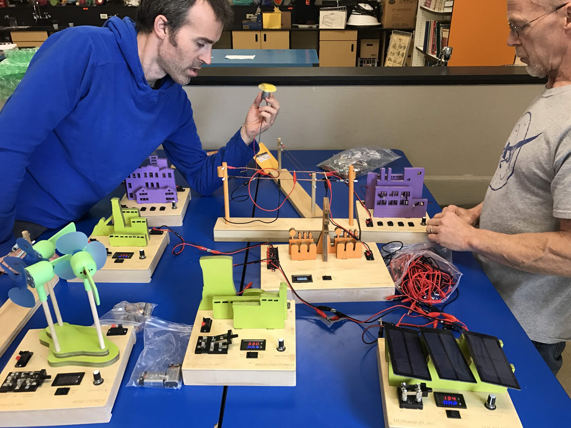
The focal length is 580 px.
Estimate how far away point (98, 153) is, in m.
1.28
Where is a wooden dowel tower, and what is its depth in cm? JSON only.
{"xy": [225, 186], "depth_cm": 134.2}
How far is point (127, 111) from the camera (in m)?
1.27
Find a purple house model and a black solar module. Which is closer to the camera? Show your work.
Purple house model: pixel (396, 194), depth ≈ 133.1 cm
Black solar module: pixel (490, 360), depth ≈ 92.5 cm
Compare the depths: 92.5 < 133.1
Answer: black solar module
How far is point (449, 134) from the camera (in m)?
1.92
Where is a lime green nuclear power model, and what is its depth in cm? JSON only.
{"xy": [243, 305], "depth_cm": 99.1}
